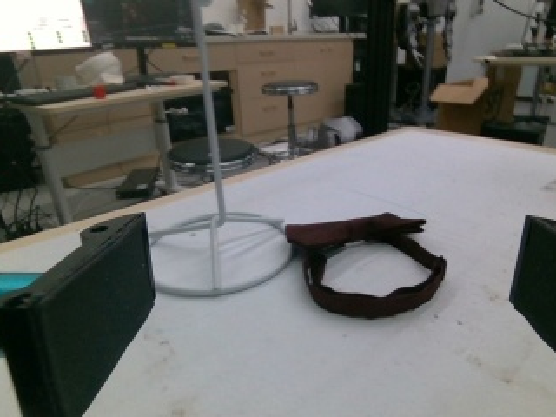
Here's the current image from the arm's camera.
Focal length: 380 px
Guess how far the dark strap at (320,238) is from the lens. approximately 30.6 centimetres
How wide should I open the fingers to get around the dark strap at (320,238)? approximately 10.3 centimetres
